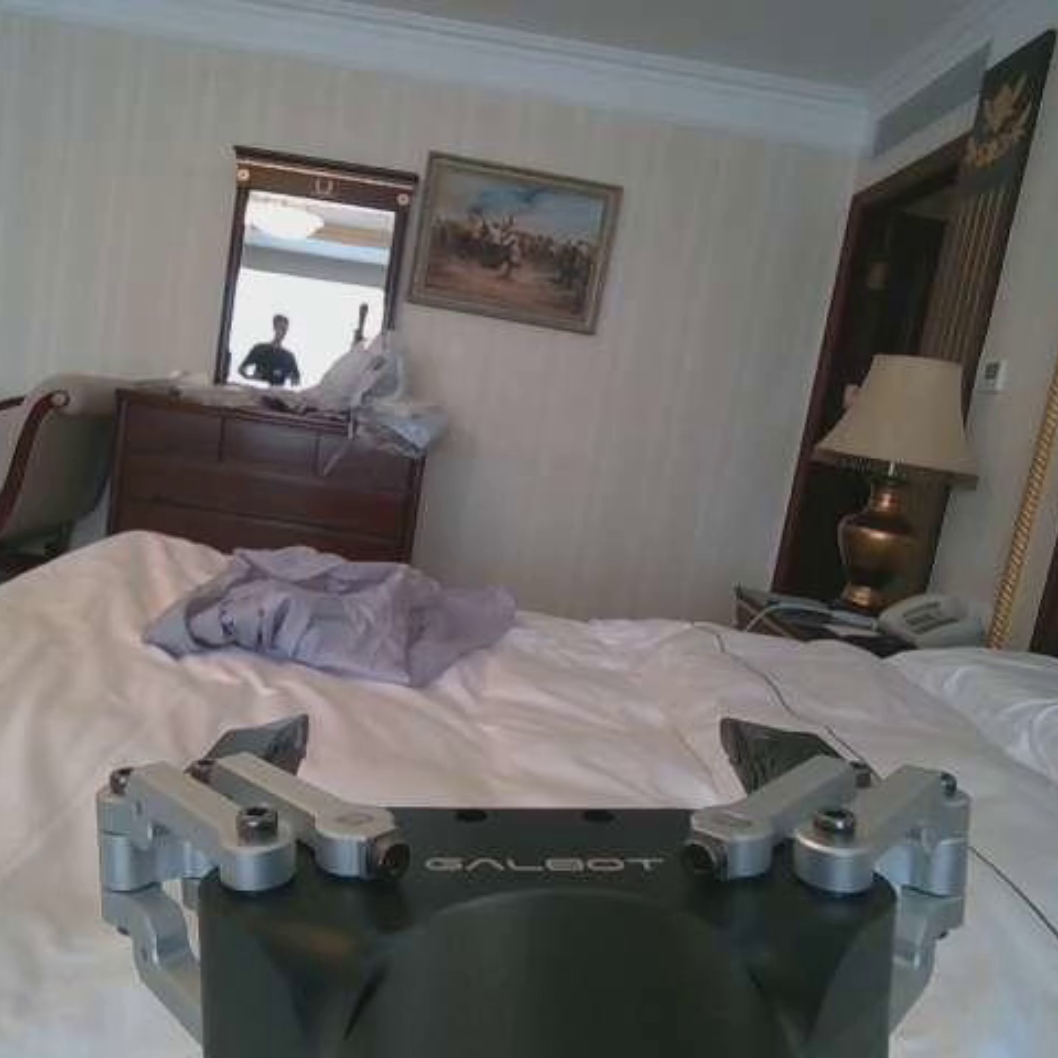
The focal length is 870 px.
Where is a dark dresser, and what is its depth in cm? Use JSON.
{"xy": [225, 479], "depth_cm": 321.9}
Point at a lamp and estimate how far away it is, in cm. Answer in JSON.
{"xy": [902, 424], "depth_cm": 227.4}
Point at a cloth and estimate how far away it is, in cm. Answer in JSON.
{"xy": [382, 622], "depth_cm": 127.5}
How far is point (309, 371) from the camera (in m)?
3.59
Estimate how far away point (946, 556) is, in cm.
247.4
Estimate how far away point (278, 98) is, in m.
3.47
